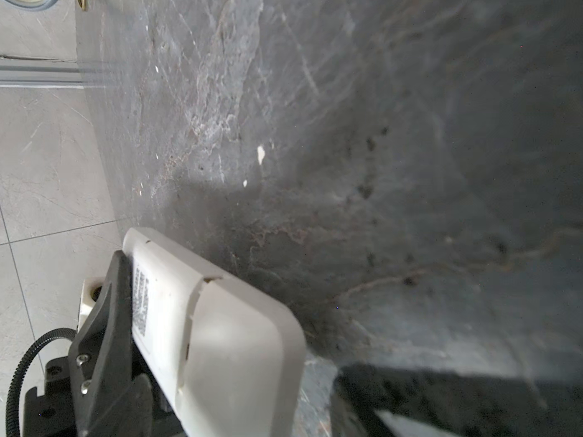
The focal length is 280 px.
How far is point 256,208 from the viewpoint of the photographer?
0.376 feet

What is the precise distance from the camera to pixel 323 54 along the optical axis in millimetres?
77

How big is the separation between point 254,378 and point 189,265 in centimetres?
4.7

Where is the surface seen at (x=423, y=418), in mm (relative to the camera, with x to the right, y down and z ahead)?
(33, 48, 76)

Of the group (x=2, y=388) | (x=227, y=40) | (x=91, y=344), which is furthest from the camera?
(x=2, y=388)

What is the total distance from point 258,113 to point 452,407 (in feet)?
0.313

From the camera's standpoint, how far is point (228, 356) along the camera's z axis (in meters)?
0.077

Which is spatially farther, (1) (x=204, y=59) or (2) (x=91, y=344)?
(2) (x=91, y=344)

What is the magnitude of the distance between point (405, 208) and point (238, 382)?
59 mm

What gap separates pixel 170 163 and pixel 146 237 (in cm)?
6.6

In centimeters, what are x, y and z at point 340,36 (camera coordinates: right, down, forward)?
(1.1, -4.1, 7.3)

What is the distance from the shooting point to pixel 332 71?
0.076m

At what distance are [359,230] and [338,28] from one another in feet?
0.156

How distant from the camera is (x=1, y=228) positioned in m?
0.419

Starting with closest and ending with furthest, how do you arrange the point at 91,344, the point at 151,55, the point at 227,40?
1. the point at 227,40
2. the point at 91,344
3. the point at 151,55

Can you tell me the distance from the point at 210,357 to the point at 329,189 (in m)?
0.060

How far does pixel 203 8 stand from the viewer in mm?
115

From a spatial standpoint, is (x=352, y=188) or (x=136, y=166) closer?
(x=352, y=188)

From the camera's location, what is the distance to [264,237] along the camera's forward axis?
0.375 feet

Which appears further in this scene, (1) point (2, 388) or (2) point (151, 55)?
(1) point (2, 388)

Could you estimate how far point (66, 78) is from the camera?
1.619 feet

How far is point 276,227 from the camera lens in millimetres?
107

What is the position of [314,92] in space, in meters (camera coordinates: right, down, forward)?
(0.005, -0.033, 0.082)
